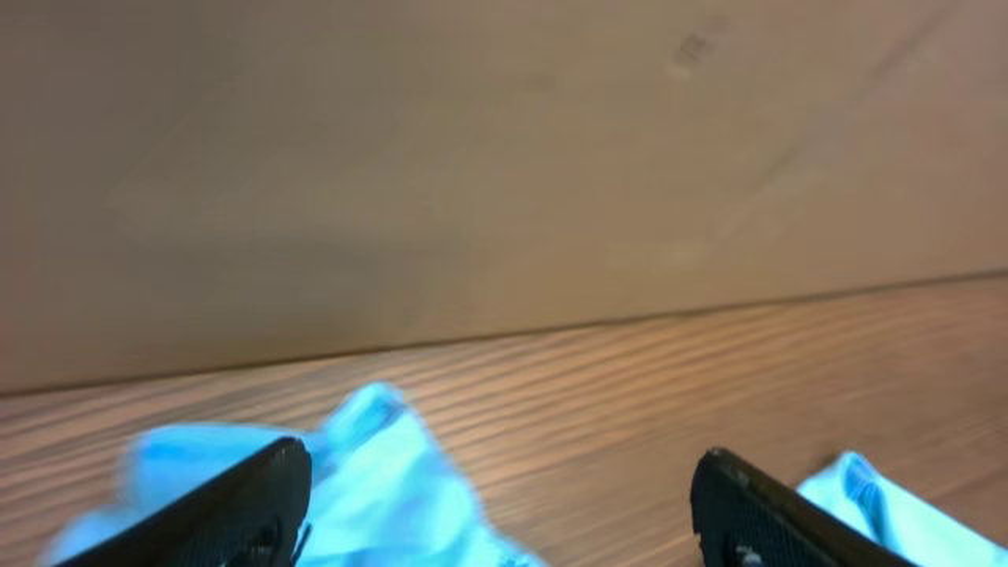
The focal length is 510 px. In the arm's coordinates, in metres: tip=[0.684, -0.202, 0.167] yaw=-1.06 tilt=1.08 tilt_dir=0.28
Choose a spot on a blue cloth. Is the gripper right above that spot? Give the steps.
Blue cloth: at (394, 506)
Going straight down, the gripper lands at: (357, 547)
Error right in the picture ≈ 0.014 m
Error up in the picture ≈ 0.017 m
Picture right, in the arm's axes = (cos(yaw), sin(yaw)) = (cos(-1.06), sin(-1.06)) = (0.489, -0.872)
Picture up, in the arm's axes = (-sin(yaw), cos(yaw)) = (0.872, 0.489)
Move = error right · picture right + error up · picture up = 0.014 · (0.489, -0.872) + 0.017 · (0.872, 0.489) = (0.022, -0.004) m
Target = tip + move = (0.684, -0.202) + (0.022, -0.004) = (0.706, -0.206) m
Length of the move = √(0.022² + (-0.004)²) = 0.022 m
Lined up (within 0.02 m)? 0.022 ≥ 0.02, so no
